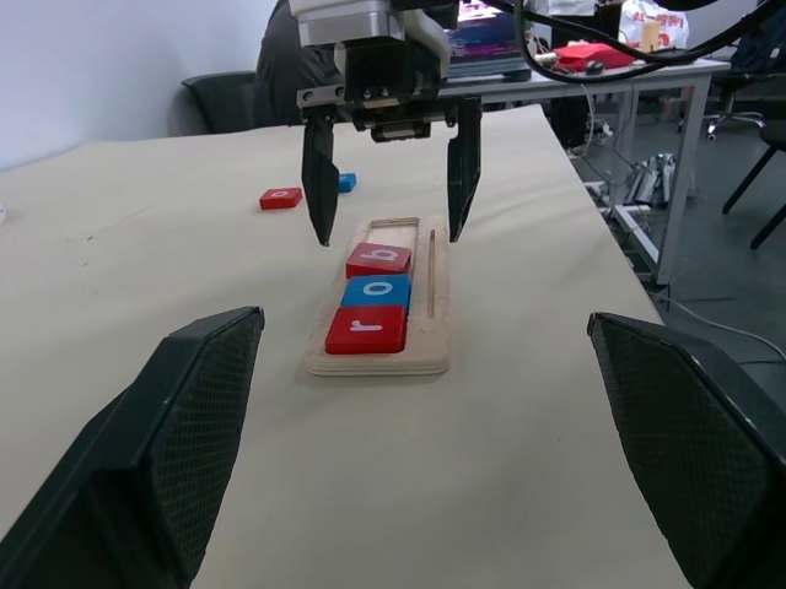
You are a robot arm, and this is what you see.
In reality, the red block @ [361, 330] is 3 centimetres wide.
The z-distance from the camera to the blue block @ [366, 291] is 25 centimetres.
The estimated distance from the red block @ [361, 330] to the blue block @ [366, 291] is 3 centimetres.
